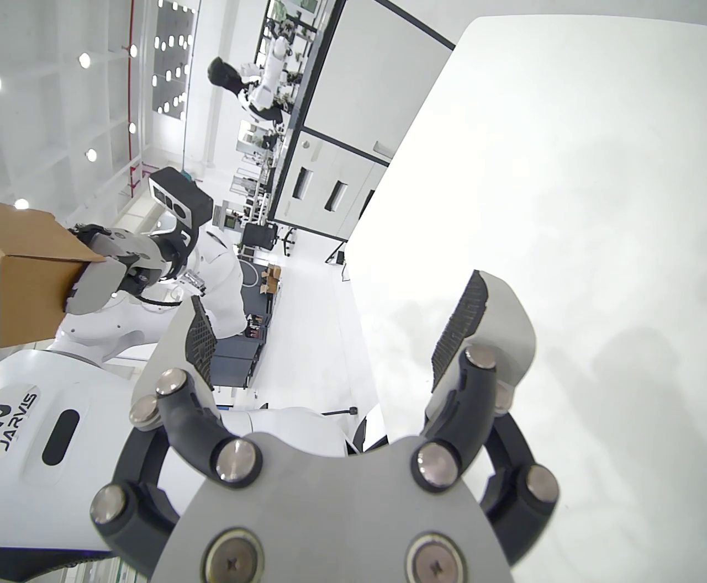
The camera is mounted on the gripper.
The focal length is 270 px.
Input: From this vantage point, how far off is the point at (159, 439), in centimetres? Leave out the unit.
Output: 7.3
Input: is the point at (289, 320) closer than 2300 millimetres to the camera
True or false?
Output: false
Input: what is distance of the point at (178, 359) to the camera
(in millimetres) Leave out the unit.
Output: 87
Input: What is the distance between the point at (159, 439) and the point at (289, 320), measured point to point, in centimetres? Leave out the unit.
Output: 363.1
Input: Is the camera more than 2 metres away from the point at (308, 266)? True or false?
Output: true
